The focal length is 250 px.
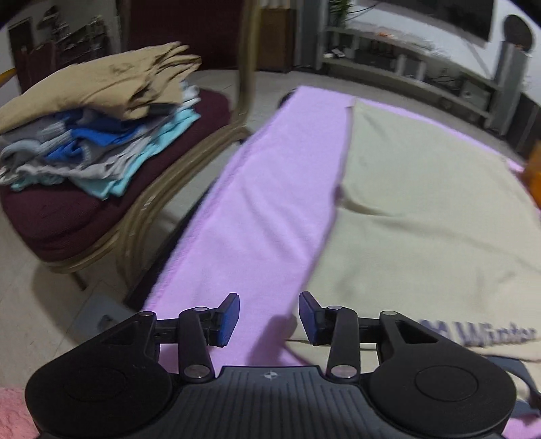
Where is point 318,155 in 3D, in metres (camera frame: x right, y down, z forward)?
(0.062, -0.111, 0.320)

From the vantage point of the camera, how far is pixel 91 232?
19.7 centimetres

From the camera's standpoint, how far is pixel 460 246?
0.225 m

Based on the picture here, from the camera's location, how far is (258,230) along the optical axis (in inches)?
9.21

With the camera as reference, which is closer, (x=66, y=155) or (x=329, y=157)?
(x=66, y=155)

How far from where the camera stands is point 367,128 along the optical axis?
381 millimetres

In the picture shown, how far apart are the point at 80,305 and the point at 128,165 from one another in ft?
1.944

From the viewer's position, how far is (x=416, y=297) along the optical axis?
0.621 ft

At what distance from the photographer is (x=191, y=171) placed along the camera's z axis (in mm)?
285

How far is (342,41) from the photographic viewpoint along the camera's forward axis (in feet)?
5.428

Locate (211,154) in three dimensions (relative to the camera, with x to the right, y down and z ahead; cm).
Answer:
(-8.0, -11.1, 31.3)

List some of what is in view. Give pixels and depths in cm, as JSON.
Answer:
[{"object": "beige shirt", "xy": [429, 215], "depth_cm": 25.3}, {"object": "lilac towel", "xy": [266, 208], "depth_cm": 25.2}]

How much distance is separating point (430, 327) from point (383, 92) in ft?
7.156

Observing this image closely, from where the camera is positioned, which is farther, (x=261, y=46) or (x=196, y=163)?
(x=261, y=46)

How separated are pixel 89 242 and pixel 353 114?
0.461m

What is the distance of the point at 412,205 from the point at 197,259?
9.50 inches

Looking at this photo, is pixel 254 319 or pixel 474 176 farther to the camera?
pixel 474 176

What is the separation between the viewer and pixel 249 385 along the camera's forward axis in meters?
0.056
